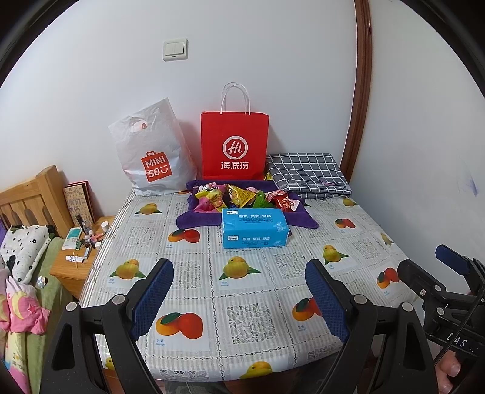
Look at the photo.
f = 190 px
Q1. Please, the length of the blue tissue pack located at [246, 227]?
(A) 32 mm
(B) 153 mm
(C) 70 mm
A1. B

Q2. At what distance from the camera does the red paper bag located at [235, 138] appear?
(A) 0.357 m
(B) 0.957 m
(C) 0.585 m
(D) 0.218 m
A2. C

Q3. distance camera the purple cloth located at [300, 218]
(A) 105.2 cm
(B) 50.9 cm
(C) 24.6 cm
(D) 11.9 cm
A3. B

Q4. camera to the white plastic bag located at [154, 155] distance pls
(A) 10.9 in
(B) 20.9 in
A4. B

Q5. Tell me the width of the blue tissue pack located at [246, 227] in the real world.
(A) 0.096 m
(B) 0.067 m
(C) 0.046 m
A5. A

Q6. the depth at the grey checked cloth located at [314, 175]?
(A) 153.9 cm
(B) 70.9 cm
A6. B

